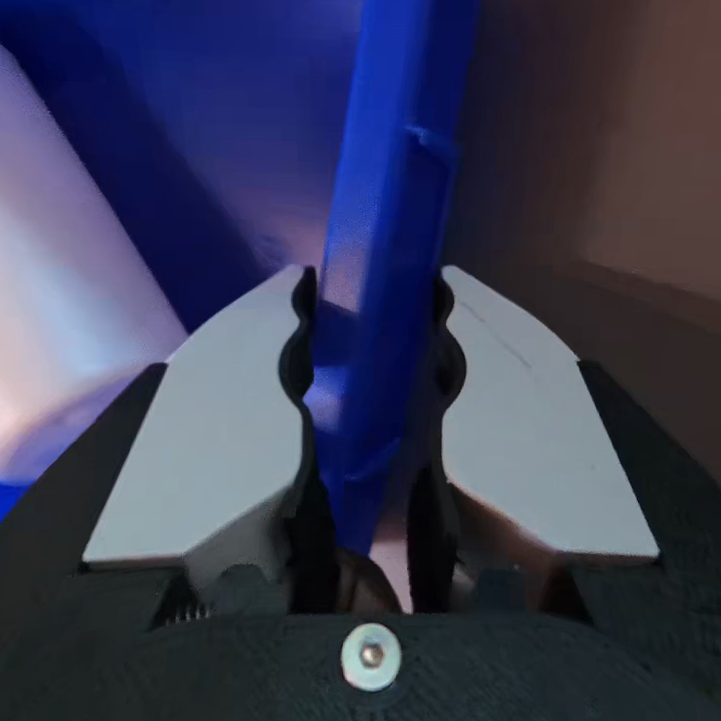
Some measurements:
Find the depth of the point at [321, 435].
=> 13 cm
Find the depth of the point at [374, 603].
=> 13 cm
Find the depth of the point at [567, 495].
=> 7 cm
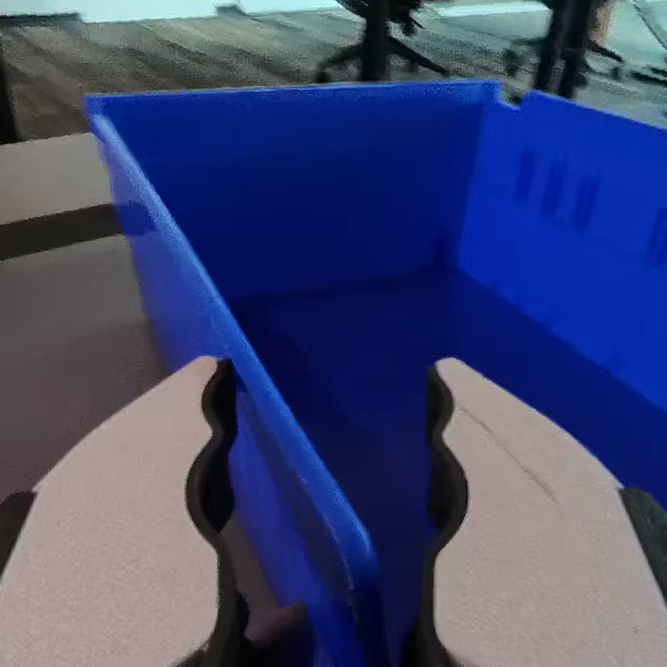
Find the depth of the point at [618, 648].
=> 7 cm
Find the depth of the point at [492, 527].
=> 8 cm
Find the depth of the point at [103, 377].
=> 30 cm
